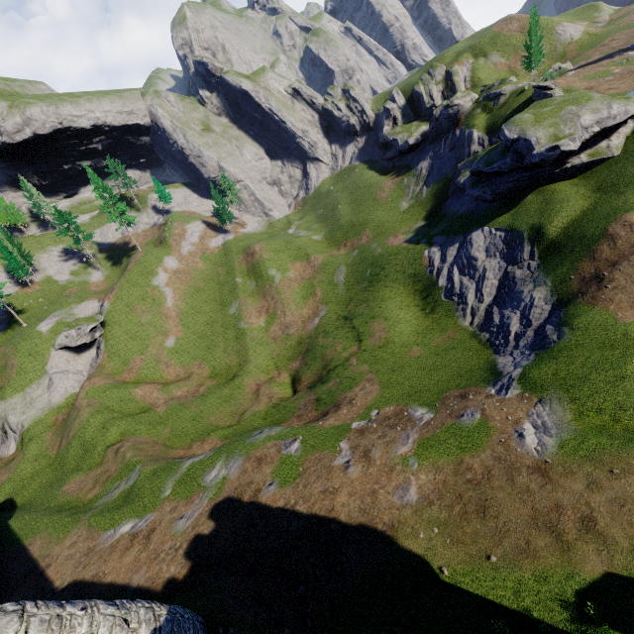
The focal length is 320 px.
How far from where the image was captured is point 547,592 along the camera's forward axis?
501 inches

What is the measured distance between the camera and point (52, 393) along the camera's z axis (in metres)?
44.5

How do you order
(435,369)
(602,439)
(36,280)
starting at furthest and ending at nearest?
(36,280)
(435,369)
(602,439)

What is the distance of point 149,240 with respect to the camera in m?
68.2

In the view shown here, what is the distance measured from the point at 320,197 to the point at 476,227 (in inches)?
1654

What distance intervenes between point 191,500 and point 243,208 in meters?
64.4

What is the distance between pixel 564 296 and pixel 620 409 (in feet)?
38.3

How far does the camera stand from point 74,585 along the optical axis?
69.8 feet

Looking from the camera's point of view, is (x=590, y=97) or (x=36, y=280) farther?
(x=36, y=280)

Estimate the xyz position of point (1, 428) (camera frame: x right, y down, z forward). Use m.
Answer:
(-41.93, 14.81, 42.12)

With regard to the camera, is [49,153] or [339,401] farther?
[49,153]

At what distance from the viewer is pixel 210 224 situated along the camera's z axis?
69875mm

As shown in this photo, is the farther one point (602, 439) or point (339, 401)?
point (339, 401)

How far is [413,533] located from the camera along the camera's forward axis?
16625mm

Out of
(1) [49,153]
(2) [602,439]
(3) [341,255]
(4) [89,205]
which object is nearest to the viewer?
(2) [602,439]

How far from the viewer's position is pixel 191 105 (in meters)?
77.7

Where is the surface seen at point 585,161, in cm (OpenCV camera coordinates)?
(2696, -1554, 3178)

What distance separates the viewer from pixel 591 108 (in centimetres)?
3083

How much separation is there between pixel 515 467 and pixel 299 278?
42.9m

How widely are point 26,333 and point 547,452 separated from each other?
219ft

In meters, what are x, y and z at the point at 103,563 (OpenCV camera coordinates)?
(-14.86, 17.13, 22.06)

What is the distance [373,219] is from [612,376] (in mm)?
43922

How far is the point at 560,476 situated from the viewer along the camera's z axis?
627 inches
